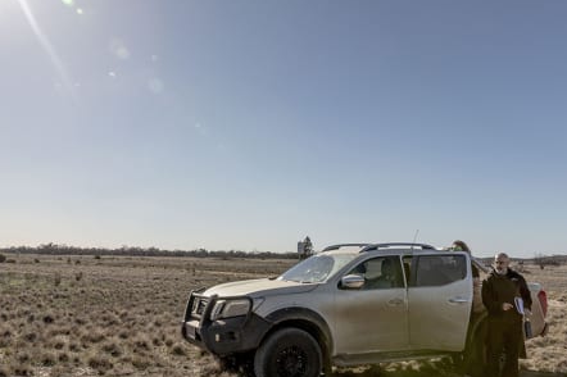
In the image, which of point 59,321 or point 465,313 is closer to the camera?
point 465,313

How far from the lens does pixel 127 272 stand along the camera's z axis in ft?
158

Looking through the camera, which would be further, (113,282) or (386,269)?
(113,282)

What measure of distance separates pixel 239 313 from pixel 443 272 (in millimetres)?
3417

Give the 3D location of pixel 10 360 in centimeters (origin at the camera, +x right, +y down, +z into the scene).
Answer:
(-507, 322, 1008)

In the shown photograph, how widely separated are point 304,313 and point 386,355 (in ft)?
4.86

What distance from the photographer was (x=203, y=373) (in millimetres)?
9308

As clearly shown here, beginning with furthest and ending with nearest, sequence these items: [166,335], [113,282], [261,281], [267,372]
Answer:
[113,282] → [166,335] → [261,281] → [267,372]

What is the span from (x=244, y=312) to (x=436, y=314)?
3.07 meters

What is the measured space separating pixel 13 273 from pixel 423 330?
124 feet

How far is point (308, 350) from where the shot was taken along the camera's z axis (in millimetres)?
7748

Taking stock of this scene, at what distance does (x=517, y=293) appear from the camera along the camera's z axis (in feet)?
27.8

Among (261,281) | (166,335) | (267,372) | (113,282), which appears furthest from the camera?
(113,282)

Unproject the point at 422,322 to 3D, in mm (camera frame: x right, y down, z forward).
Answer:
(2121, 2054, 8511)

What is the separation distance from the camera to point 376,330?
8178mm

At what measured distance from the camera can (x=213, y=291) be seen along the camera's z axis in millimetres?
8654

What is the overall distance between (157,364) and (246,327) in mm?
3456

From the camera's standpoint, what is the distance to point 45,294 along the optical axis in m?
23.5

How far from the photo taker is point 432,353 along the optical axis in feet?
28.1

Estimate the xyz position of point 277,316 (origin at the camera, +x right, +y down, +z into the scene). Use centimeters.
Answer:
(-8, 177, 762)

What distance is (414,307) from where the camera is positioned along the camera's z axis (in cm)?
848

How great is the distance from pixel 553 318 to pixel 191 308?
14.6m

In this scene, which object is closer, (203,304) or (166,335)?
(203,304)
